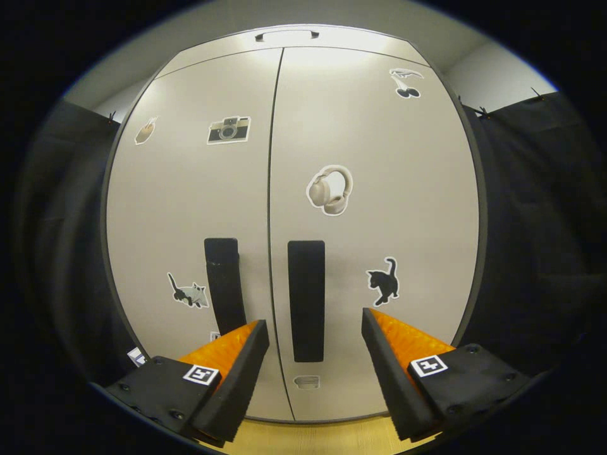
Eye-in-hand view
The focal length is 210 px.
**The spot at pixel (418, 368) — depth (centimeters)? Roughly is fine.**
6 centimeters

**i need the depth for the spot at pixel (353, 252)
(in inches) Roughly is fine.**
9 inches

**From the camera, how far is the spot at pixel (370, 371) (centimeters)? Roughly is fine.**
24 centimeters

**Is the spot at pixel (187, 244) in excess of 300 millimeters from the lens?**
No

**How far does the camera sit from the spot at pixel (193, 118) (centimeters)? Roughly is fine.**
24 centimeters

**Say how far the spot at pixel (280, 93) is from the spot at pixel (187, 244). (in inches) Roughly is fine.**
11 inches

